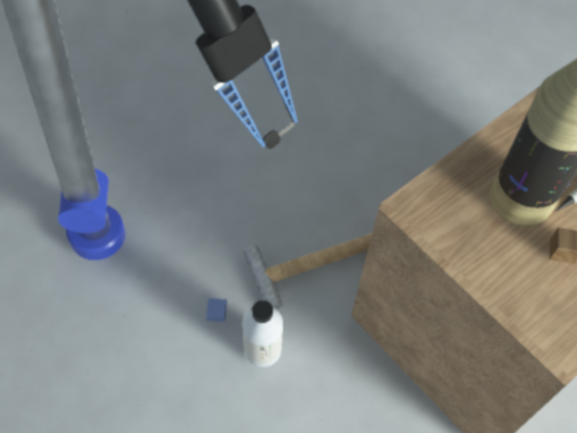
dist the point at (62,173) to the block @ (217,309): 0.32 m.
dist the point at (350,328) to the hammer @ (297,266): 0.13 m.
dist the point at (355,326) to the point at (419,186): 0.33 m.
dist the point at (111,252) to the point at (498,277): 0.64 m.
